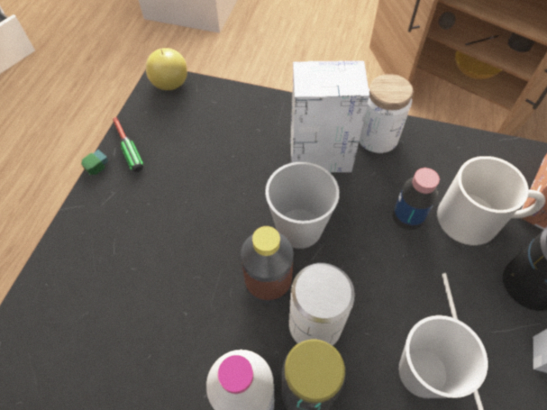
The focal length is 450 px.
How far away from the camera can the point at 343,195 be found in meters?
0.680

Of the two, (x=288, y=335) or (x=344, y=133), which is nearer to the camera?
(x=288, y=335)

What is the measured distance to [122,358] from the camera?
558 mm

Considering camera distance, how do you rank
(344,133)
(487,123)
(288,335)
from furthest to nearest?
(487,123) → (344,133) → (288,335)

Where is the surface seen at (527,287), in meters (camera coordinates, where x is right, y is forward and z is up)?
(0.309, 0.553, -0.100)

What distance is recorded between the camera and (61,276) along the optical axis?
616 mm

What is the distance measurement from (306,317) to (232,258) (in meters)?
0.193

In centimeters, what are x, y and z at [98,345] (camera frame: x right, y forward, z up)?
(-21.9, 56.7, -17.6)

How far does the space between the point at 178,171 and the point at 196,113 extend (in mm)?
123

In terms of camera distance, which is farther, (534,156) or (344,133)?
(534,156)

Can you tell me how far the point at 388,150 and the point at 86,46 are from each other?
1.521 m

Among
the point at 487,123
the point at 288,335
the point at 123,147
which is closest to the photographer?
the point at 288,335

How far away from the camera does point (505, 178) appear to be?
0.613 meters

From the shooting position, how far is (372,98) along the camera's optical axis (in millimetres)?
640

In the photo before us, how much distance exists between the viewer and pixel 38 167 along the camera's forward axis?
149.1 centimetres

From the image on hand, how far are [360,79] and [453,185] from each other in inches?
7.30

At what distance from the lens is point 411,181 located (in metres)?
0.593

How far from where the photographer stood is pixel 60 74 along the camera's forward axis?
1.718 meters

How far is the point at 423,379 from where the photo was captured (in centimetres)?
53.8

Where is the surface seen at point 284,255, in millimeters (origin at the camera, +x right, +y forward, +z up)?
(12, 518, -58)

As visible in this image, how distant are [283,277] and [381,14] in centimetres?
136.5

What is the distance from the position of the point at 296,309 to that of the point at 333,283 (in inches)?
1.90

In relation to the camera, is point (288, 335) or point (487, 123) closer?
point (288, 335)
